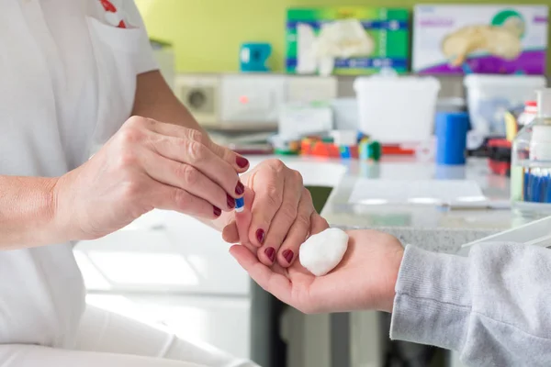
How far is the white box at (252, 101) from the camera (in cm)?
324.6
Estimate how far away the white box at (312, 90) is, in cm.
321.7
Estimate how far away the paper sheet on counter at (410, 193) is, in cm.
127.1
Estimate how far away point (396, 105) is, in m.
2.236
